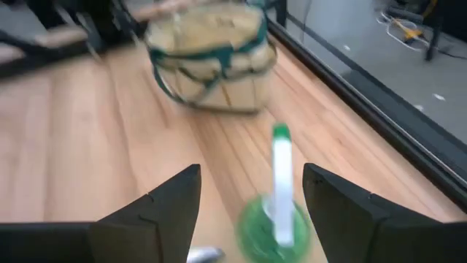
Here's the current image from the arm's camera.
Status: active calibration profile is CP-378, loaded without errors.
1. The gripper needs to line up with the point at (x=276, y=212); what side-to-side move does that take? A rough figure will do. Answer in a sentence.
My estimate is 1 in to the right.
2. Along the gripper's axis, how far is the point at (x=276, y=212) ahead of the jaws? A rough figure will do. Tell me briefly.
2 in along the approach axis.
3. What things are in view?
Wooden table, basket-like container, white stick-like item with green tip, round green object, gripper fingers
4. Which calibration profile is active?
The active calibration profile is CP-378.
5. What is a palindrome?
A palindrome is a word or phrase that reads the same forwards and backwards.
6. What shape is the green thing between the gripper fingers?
Roughly round
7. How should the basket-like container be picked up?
Grip it gently by the rim or side so it isn't crushed or tipped.
